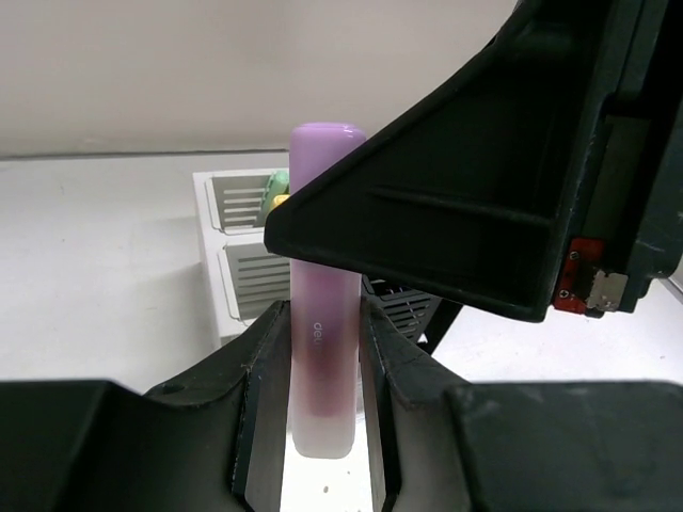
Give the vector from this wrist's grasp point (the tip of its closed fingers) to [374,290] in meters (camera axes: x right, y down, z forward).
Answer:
(0.030, 0.007, 0.196)

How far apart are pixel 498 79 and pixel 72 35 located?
22.74 inches

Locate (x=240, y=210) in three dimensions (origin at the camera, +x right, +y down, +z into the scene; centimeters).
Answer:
(-10.9, -5.4, 43.8)

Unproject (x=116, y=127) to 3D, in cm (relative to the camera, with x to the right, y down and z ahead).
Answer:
(-32.3, -19.1, 58.7)

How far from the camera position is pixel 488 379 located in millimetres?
456

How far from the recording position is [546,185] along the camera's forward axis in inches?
3.98

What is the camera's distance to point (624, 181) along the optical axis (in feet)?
0.309

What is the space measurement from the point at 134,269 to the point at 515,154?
0.462 meters

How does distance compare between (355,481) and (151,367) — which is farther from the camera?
(151,367)

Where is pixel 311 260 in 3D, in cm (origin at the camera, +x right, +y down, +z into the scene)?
(-1.0, 0.0, 12.5)

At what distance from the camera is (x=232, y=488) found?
70 mm

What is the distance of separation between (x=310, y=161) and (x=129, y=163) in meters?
0.556

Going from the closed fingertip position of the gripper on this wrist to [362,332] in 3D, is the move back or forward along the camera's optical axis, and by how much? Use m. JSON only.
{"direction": "back", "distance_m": 0.028}

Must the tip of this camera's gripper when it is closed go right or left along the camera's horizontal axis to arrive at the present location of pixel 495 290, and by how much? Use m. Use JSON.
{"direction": "right", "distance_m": 0.044}

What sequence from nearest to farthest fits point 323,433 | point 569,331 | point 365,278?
point 323,433 → point 365,278 → point 569,331

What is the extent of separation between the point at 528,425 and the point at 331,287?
0.345ft

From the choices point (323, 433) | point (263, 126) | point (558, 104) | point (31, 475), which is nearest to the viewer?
point (31, 475)

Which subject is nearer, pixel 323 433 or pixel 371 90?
pixel 323 433

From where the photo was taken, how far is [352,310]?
0.460 ft

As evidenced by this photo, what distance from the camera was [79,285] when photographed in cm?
44.3

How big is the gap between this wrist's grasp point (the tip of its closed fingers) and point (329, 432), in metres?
0.048

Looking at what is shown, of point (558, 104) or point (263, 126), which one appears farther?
point (263, 126)

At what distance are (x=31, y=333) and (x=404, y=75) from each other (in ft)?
1.953

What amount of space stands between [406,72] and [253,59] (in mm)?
237

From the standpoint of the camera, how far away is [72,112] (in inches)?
21.86

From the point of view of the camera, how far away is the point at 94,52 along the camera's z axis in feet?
1.673

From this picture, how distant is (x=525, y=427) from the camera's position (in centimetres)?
3.2
